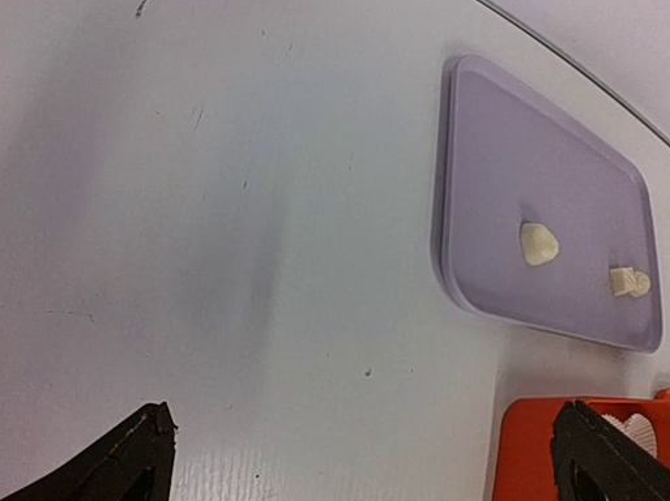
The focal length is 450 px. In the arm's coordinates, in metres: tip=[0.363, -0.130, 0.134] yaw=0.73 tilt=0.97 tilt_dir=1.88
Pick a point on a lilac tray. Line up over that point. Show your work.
Lilac tray: at (523, 162)
Where the gripper would land: (227, 406)
Gap right in the picture ≈ 0.222 m
Gap up in the picture ≈ 0.190 m
Picture right, in the arm's axes = (cos(yaw), sin(yaw)) = (cos(0.73), sin(0.73)) = (0.745, 0.667)
Picture up, in the arm's axes = (-sin(yaw), cos(yaw)) = (-0.667, 0.745)
Move = gap right · picture right + gap up · picture up = 0.222 · (0.745, 0.667) + 0.190 · (-0.667, 0.745) = (0.039, 0.290) m
Goal = tip + move = (0.363, -0.130) + (0.039, 0.290) = (0.402, 0.160) m
Distance to move = √(0.039² + 0.290²) = 0.293 m
Lined up before moving (within 0.02 m)? 0.293 ≥ 0.02, so no
